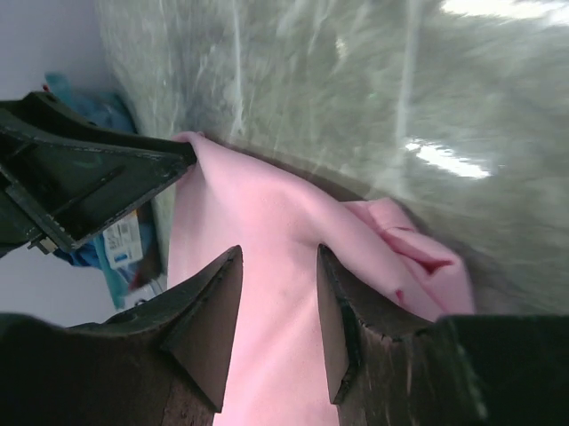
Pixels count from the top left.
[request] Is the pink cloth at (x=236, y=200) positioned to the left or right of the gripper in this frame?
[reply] left
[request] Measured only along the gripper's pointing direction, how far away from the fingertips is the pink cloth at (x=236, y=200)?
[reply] 48 millimeters
